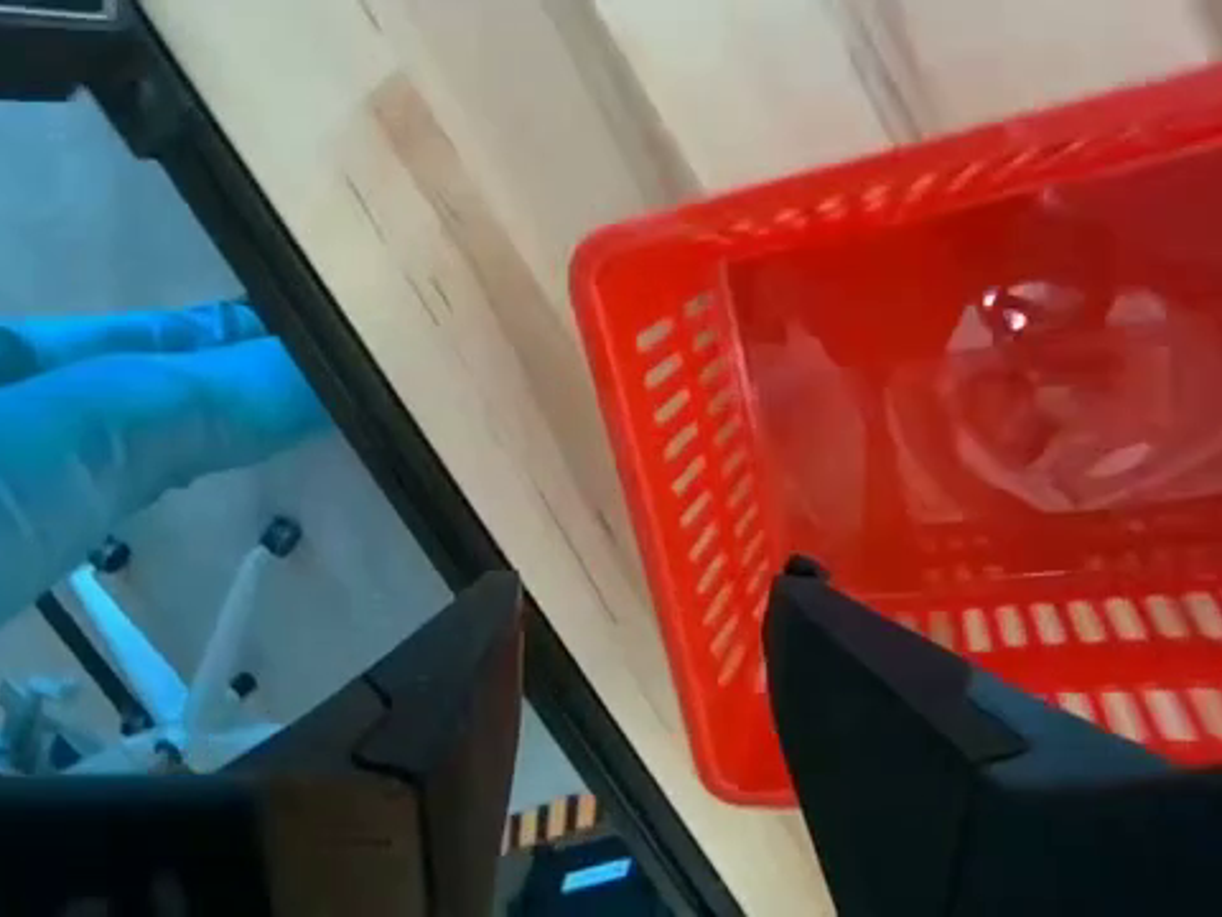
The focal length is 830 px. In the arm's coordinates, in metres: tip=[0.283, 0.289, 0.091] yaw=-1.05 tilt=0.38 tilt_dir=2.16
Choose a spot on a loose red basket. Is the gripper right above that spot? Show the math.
Loose red basket: at (963, 436)
Going straight down, the gripper lands at: (767, 399)
Gap right in the image ≈ 0.043 m
Gap up in the image ≈ -0.004 m
Image right, in the arm's axes = (cos(yaw), sin(yaw)) = (cos(-1.05), sin(-1.05)) = (0.498, -0.867)
Image up, in the arm's axes = (-sin(yaw), cos(yaw)) = (0.867, 0.498)
Move = gap right × image right + gap up × image up = 0.043 × (0.498, -0.867) + (-0.004) × (0.867, 0.498) = (0.018, -0.039) m
New position = tip + move = (0.283, 0.289) + (0.018, -0.039) = (0.301, 0.250) m
Distance to move = √(0.018² + (-0.039)²) = 0.043 m
Lined up (within 0.02 m)? 0.043 ≥ 0.02, so no
